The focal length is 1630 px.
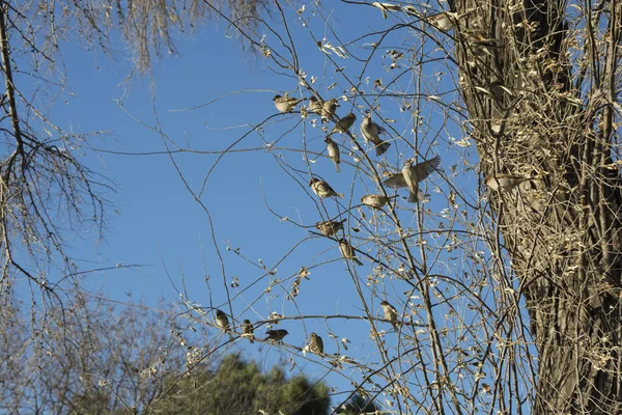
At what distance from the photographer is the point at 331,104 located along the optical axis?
16.7 ft

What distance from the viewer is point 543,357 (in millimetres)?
5336

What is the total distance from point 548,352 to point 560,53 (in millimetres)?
1041

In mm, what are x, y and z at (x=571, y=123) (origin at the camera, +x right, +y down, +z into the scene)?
(860, -275, 5371)

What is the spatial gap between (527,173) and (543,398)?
73 centimetres

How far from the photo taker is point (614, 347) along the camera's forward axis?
504cm

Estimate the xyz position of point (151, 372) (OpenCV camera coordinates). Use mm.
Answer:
(-541, 562, 5535)

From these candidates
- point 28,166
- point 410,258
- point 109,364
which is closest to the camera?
point 410,258

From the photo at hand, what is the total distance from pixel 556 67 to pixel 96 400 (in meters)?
16.3

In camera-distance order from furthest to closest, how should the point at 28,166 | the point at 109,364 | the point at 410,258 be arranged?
the point at 109,364
the point at 28,166
the point at 410,258

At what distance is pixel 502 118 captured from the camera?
15.8 feet

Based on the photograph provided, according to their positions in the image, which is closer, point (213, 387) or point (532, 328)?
point (532, 328)

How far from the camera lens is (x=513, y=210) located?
18.3 ft

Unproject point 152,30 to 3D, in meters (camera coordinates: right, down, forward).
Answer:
(-0.96, -1.08, 9.93)

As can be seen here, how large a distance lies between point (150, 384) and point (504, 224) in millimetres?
16551

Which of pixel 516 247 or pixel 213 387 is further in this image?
pixel 213 387

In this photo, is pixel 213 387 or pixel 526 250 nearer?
pixel 526 250

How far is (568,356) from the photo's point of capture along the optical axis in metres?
5.34

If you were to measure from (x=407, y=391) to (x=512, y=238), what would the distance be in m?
0.72

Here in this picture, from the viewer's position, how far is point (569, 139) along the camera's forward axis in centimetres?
537

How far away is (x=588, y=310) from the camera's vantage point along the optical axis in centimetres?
534

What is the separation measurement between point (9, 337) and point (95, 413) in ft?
38.6

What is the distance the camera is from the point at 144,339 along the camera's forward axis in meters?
22.4
